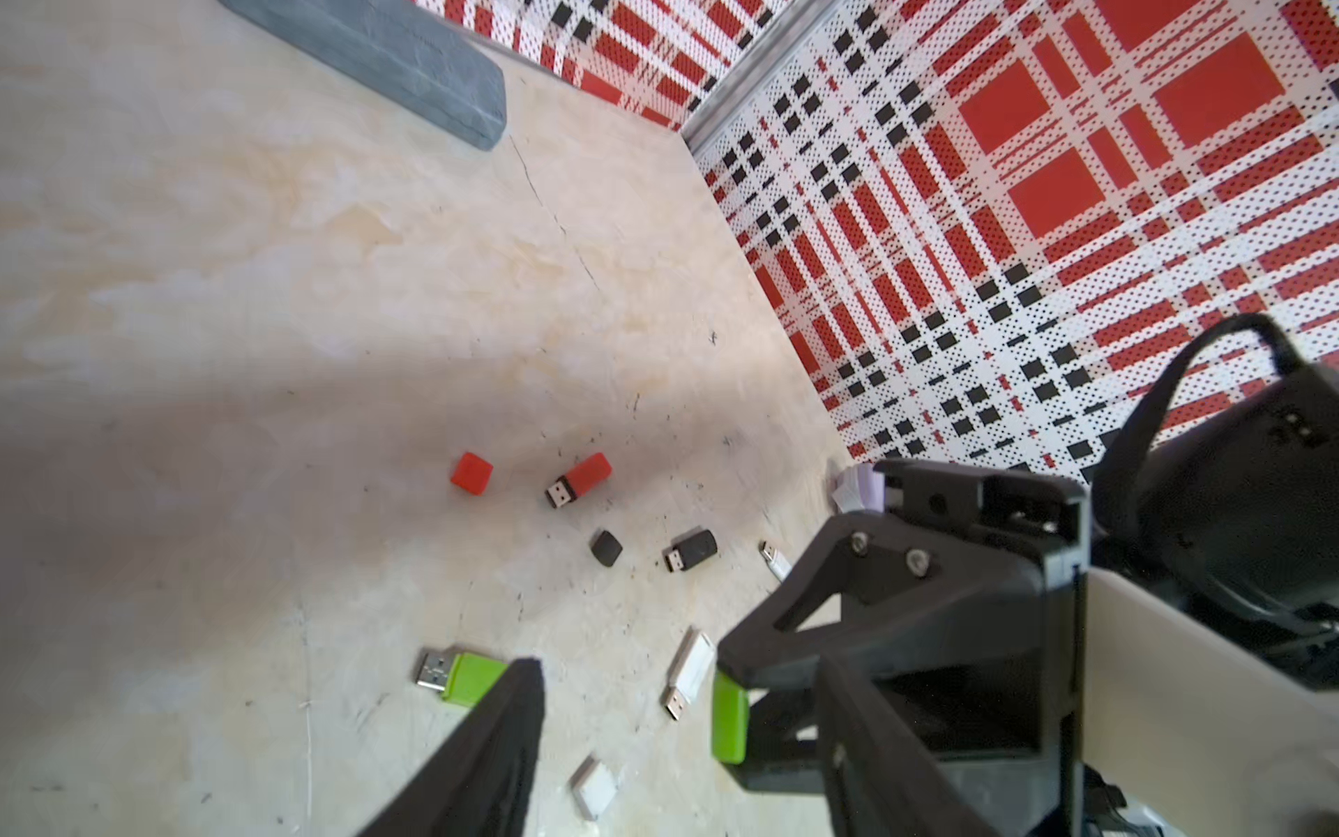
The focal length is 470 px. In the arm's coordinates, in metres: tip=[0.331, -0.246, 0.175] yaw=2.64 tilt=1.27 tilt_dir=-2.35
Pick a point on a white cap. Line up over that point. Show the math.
White cap: pixel (593, 787)
Spot straight below the gripper: (399, 754)
Offset right in the image ≈ 0.092 m
Offset up in the image ≈ -0.006 m
Image right, in the arm's axes = (cos(yaw), sin(yaw)) = (cos(2.64), sin(2.64)) = (-0.877, 0.481)
Image up, in the arm's axes = (-sin(yaw), cos(yaw)) = (-0.481, -0.877)
Move = offset right · image right + offset up · image up = 0.092 · (-0.877, 0.481) + (-0.006) · (-0.481, -0.877) = (-0.078, 0.050) m
Goal = tip + move = (0.331, -0.246) + (-0.078, 0.050) = (0.253, -0.196) m
Distance to move = √((-0.078)² + 0.050²) = 0.093 m
Lined up to begin with (within 0.02 m)? 0.093 ≥ 0.02, so no
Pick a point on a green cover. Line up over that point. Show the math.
Green cover: pixel (727, 717)
Spot straight below the gripper: (399, 754)
Offset right in the image ≈ 0.025 m
Offset up in the image ≈ -0.002 m
Image right, in the arm's axes = (cos(yaw), sin(yaw)) = (cos(2.64), sin(2.64)) = (-0.877, 0.481)
Image up, in the arm's axes = (-sin(yaw), cos(yaw)) = (-0.481, -0.877)
Move = offset right · image right + offset up · image up = 0.025 · (-0.877, 0.481) + (-0.002) · (-0.481, -0.877) = (-0.021, 0.014) m
Goal = tip + move = (0.331, -0.246) + (-0.021, 0.014) = (0.310, -0.232) m
Distance to move = √((-0.021)² + 0.014²) = 0.025 m
Lined up to begin with (within 0.02 m)? 0.025 ≥ 0.02, so no
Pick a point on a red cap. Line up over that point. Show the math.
Red cap: pixel (471, 473)
Spot straight below the gripper: (399, 754)
Offset right in the image ≈ -0.009 m (as if seen from straight overhead; perspective puts the point's pixel right of the landing spot)
Offset up in the image ≈ 0.117 m
Image right, in the arm's axes = (cos(yaw), sin(yaw)) = (cos(2.64), sin(2.64)) = (-0.877, 0.481)
Image up, in the arm's axes = (-sin(yaw), cos(yaw)) = (-0.481, -0.877)
Move = offset right · image right + offset up · image up = -0.009 · (-0.877, 0.481) + 0.117 · (-0.481, -0.877) = (-0.048, -0.107) m
Goal = tip + move = (0.331, -0.246) + (-0.048, -0.107) = (0.283, -0.353) m
Distance to move = √((-0.048)² + (-0.107)²) = 0.117 m
Lined up to begin with (within 0.02 m)? 0.117 ≥ 0.02, so no
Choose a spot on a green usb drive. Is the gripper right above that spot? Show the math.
Green usb drive: pixel (464, 674)
Spot straight below the gripper: (399, 754)
Offset right in the image ≈ 0.015 m
Offset up in the image ≈ 0.029 m
Image right, in the arm's axes = (cos(yaw), sin(yaw)) = (cos(2.64), sin(2.64)) = (-0.877, 0.481)
Image up, in the arm's axes = (-sin(yaw), cos(yaw)) = (-0.481, -0.877)
Move = offset right · image right + offset up · image up = 0.015 · (-0.877, 0.481) + 0.029 · (-0.481, -0.877) = (-0.027, -0.018) m
Goal = tip + move = (0.331, -0.246) + (-0.027, -0.018) = (0.304, -0.264) m
Distance to move = √((-0.027)² + (-0.018)²) = 0.032 m
Lined up (within 0.02 m)? 0.032 ≥ 0.02, so no
